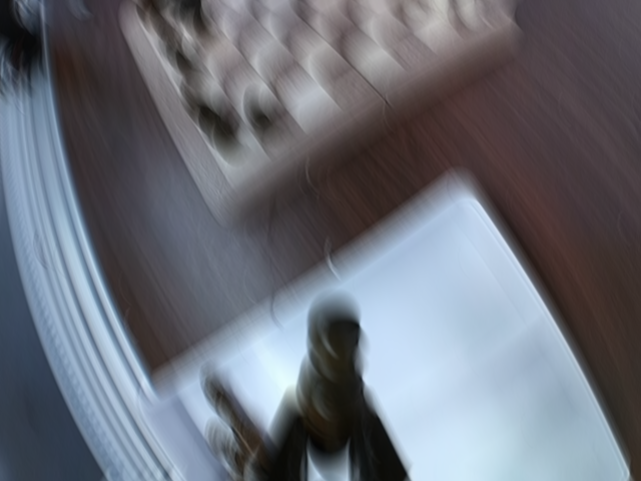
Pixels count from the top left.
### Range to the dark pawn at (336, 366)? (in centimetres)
6.4

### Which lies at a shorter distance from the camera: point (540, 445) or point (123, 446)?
point (540, 445)

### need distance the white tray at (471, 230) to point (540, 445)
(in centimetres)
16.3

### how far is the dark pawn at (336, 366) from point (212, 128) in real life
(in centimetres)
18.4

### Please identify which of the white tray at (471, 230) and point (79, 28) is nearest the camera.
white tray at (471, 230)

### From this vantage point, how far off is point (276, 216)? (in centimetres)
24.2

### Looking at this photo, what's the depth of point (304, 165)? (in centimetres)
23.5

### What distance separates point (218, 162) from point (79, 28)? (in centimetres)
38.6

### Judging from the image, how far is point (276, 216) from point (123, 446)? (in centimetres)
25.9

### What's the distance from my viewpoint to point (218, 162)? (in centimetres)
22.9

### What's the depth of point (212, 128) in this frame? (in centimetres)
20.3

